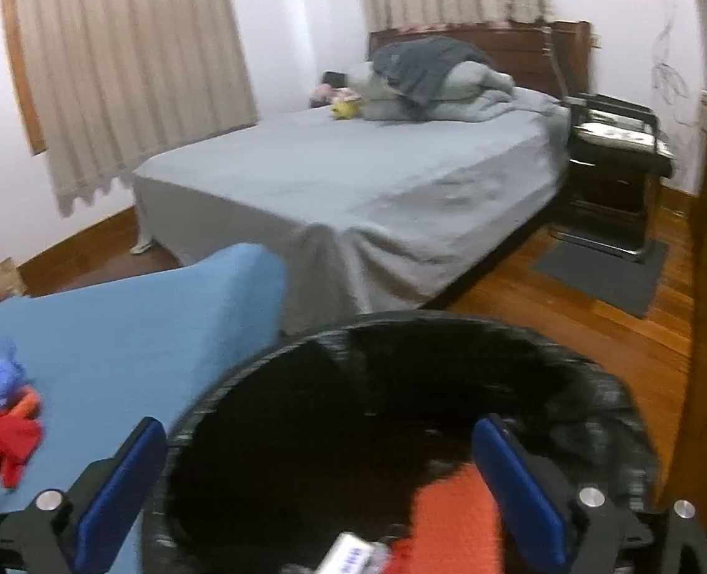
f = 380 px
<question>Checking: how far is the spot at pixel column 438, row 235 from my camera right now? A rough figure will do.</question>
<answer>~99 cm.</answer>
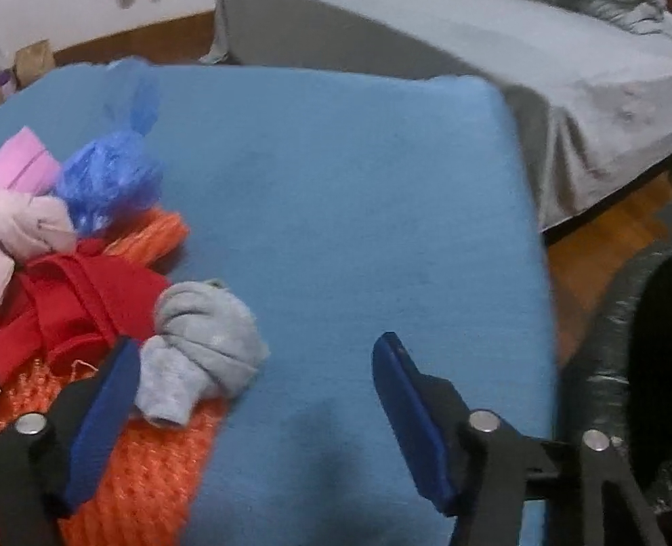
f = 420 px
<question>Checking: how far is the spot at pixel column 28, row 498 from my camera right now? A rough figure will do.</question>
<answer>~5 cm.</answer>
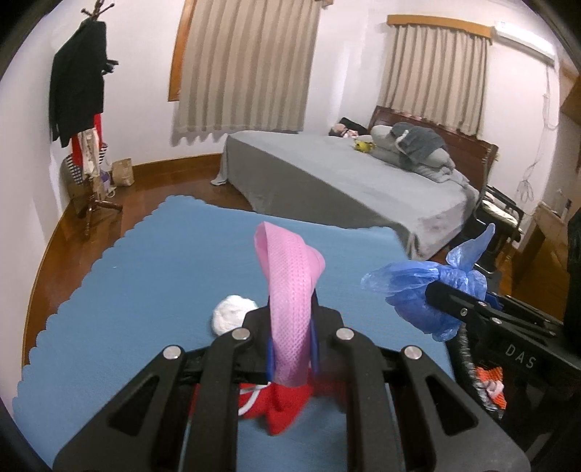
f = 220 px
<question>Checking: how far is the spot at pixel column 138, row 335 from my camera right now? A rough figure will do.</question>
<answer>~21 cm.</answer>
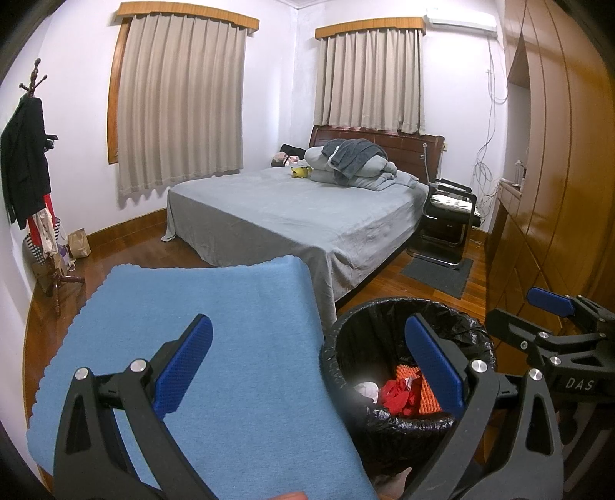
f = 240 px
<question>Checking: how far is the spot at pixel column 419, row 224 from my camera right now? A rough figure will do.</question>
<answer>~199 cm.</answer>
